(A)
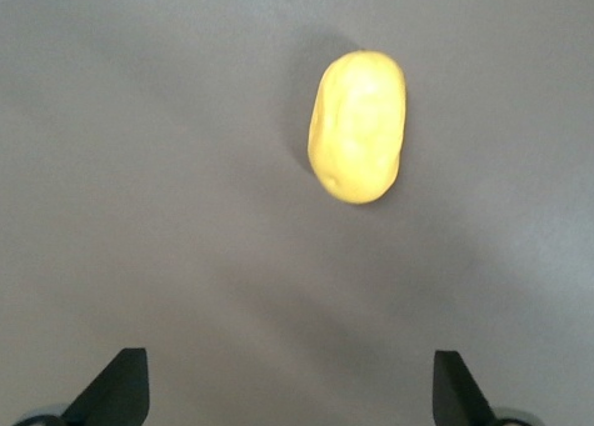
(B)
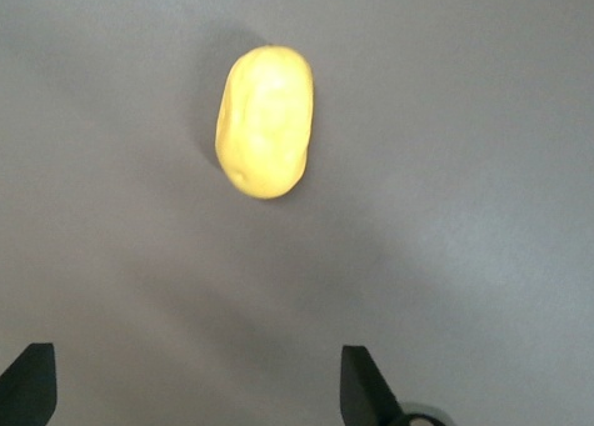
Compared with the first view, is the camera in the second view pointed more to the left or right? right
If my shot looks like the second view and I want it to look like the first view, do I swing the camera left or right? left
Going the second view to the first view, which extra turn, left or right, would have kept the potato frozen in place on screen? right
